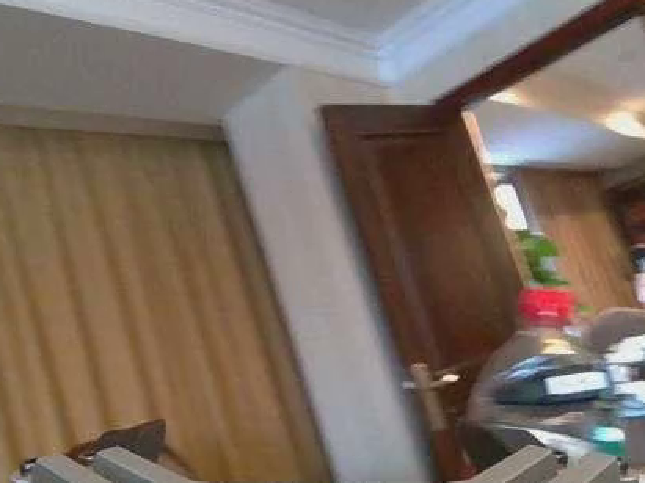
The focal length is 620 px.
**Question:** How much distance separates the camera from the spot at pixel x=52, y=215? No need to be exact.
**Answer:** 241 centimetres, roughly.

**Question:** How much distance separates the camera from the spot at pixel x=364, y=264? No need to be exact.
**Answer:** 227 centimetres, roughly.

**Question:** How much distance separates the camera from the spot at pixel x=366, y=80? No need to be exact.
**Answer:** 285 centimetres, roughly.

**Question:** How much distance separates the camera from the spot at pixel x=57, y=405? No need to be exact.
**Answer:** 214 centimetres, roughly.

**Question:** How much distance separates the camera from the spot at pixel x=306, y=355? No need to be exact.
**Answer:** 248 centimetres, roughly.

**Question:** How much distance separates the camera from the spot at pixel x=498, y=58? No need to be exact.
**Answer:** 268 centimetres, roughly.

